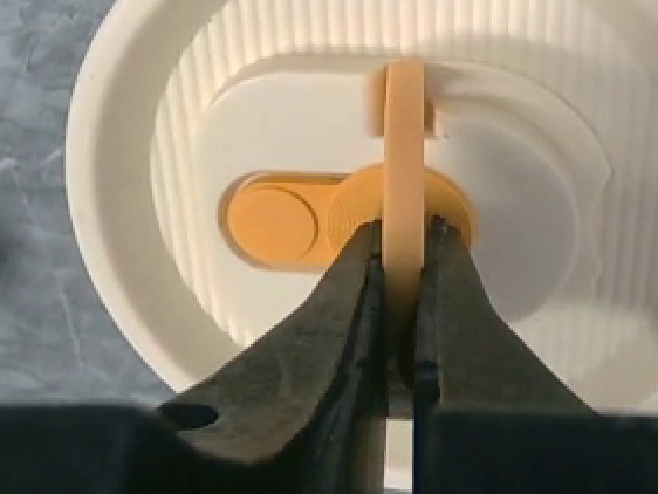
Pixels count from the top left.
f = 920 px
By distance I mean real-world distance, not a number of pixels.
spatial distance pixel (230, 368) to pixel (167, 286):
0.09 m
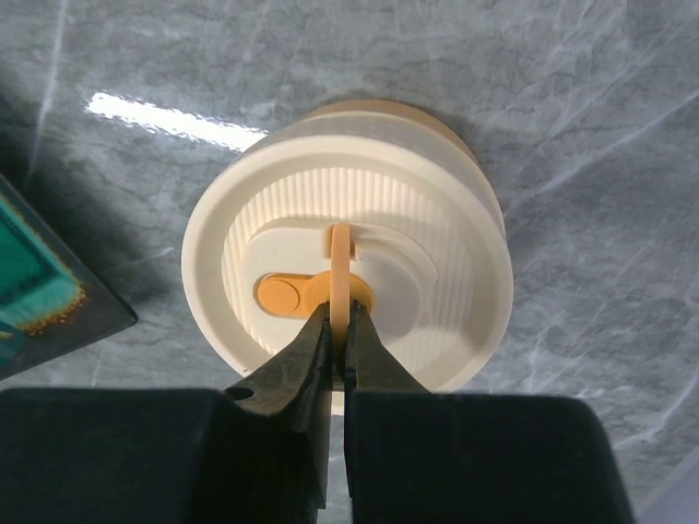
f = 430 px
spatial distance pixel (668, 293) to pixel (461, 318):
0.14 m
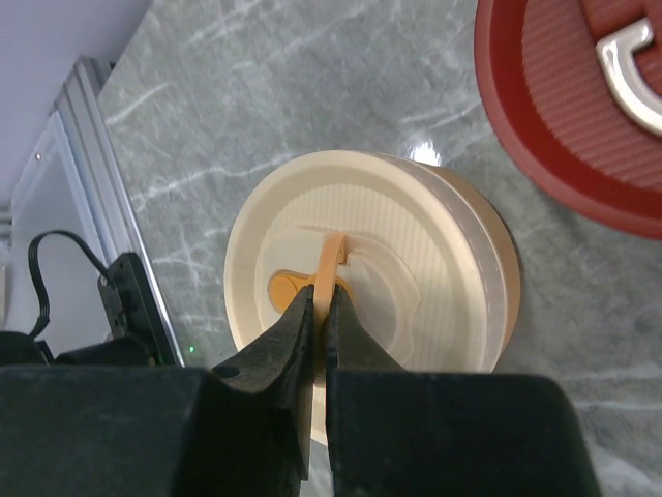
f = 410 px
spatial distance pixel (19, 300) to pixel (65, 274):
0.16 m
